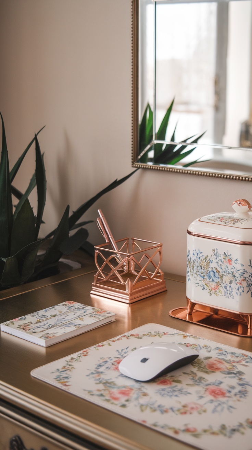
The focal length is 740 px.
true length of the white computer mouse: 0.10m
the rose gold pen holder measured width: 0.10m
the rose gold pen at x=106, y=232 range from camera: 1.24m
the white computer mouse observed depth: 0.92m
